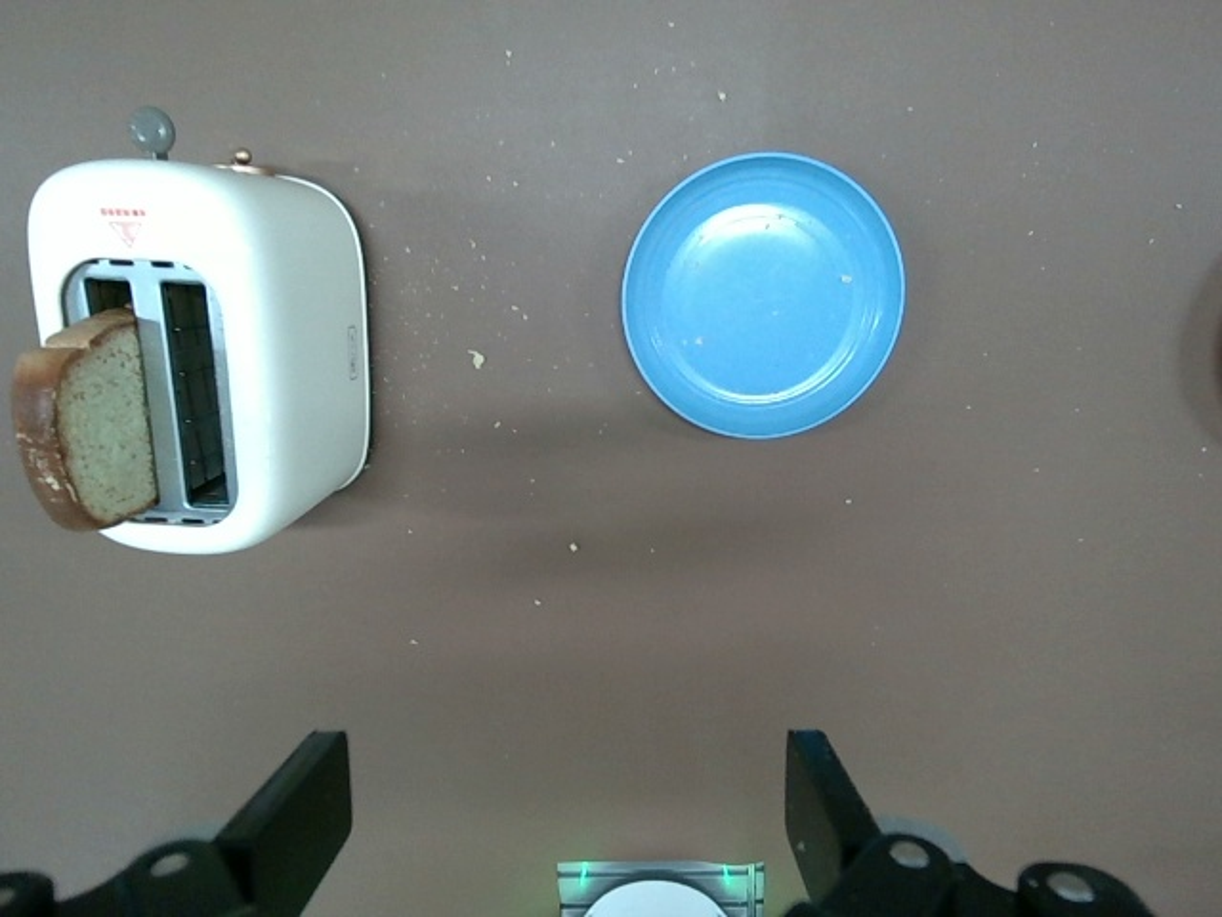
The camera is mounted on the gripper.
Relative to the camera, what is the 3D location of the toaster? Give three values in meters along the axes x right, y down, z forward.
=> [-0.203, -0.107, 0.391]
Output the position of the bread relative to the camera: x, y, z in meters, axes x right, y down, z forward.
=> [-0.264, -0.039, 0.360]
